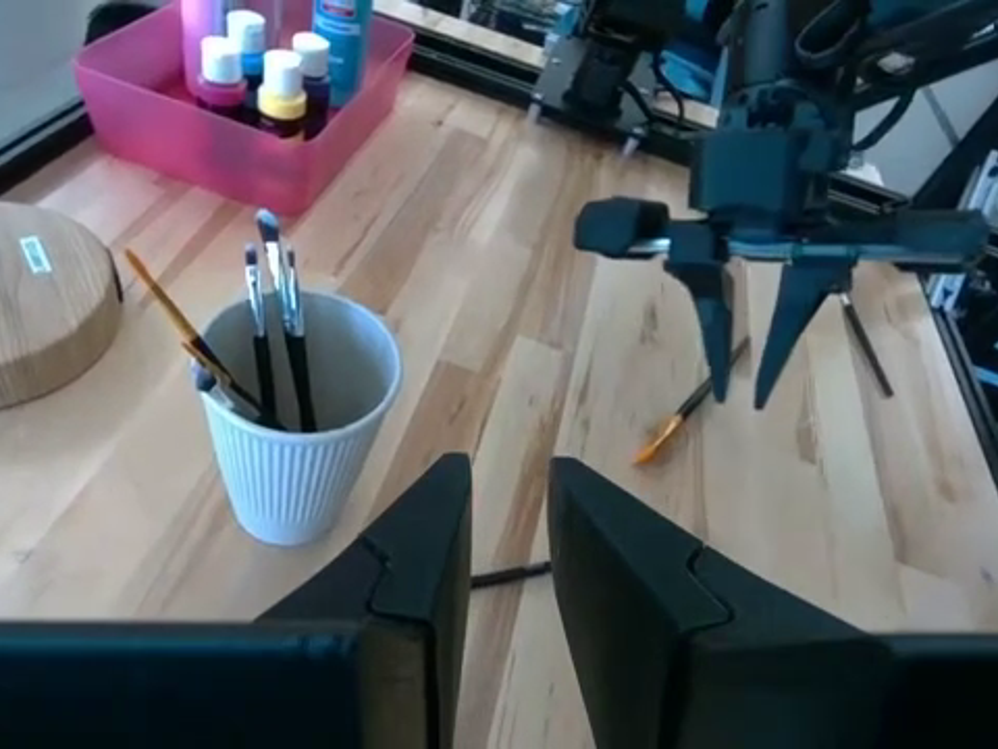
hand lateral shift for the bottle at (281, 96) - 129 millimeters left
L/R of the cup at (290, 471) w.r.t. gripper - Left
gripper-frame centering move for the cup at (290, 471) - 74 millimeters left, 70 millimeters down
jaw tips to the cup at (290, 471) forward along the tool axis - 142 millimeters
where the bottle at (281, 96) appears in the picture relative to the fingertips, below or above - Above
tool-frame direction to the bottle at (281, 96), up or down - Up
